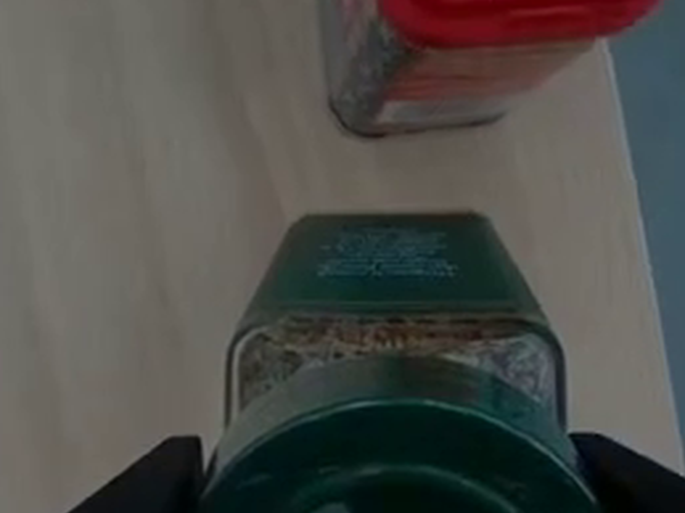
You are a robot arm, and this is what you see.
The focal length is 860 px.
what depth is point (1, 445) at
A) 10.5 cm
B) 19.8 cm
B)
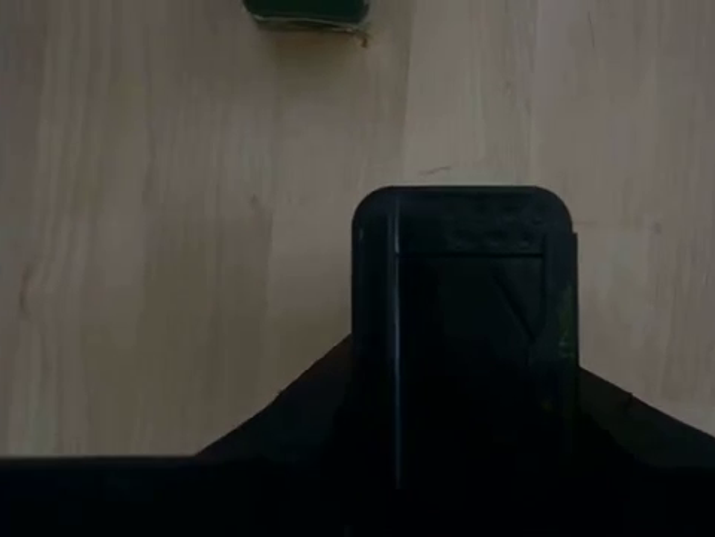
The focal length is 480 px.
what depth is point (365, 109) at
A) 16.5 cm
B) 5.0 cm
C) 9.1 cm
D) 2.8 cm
A)
